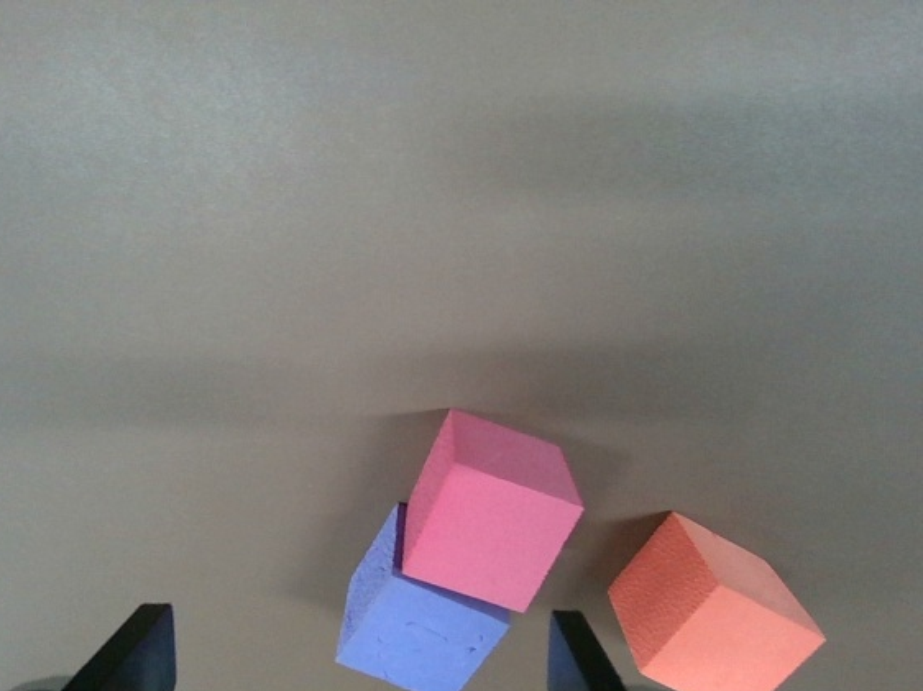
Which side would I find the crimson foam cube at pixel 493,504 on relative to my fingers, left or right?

Right.

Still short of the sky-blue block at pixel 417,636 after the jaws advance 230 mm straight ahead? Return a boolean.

False

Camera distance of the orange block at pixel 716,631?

About 287 mm.

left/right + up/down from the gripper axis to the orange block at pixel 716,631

Right by 153 mm; down by 53 mm.

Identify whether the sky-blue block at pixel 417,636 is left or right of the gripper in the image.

Right.

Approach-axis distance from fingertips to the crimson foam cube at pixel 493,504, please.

About 104 mm.

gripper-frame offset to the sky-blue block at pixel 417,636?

Right by 17 mm; down by 58 mm; forward by 126 mm.

